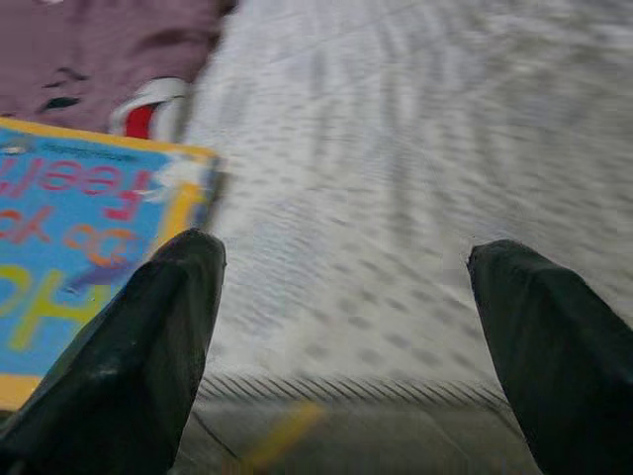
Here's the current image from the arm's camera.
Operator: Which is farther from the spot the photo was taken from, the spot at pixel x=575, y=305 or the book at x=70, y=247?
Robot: It's the book at x=70, y=247.
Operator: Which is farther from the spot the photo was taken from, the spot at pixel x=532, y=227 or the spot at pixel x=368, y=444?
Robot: It's the spot at pixel x=532, y=227.
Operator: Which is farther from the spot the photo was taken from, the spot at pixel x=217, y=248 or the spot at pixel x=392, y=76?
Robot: It's the spot at pixel x=392, y=76.
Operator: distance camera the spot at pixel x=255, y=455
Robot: The camera is 19.9cm from the spot at pixel x=255, y=455.
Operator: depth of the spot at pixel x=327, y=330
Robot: About 21.8cm.
